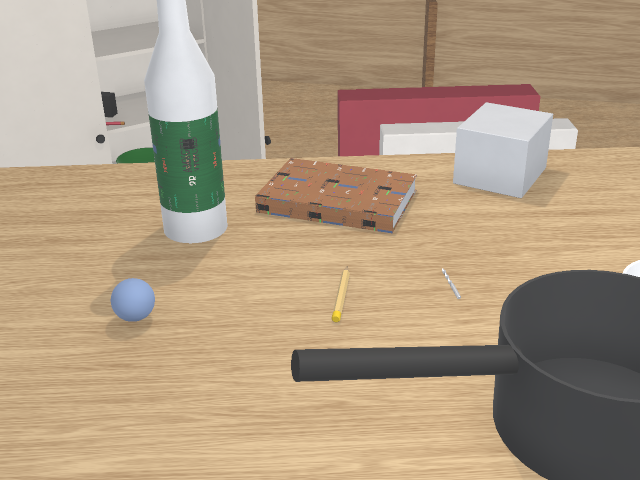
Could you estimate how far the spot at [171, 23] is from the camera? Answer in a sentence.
Relative to the camera, the spot at [171, 23] sits at a depth of 82.1 centimeters.
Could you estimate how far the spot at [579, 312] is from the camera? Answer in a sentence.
Relative to the camera, the spot at [579, 312] sits at a depth of 70.1 centimeters.
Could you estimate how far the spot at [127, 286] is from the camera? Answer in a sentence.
Relative to the camera, the spot at [127, 286] sits at a depth of 77.1 centimeters.
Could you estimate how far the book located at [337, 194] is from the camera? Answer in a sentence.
Relative to the camera, the book located at [337, 194] sits at a depth of 97.8 centimeters.
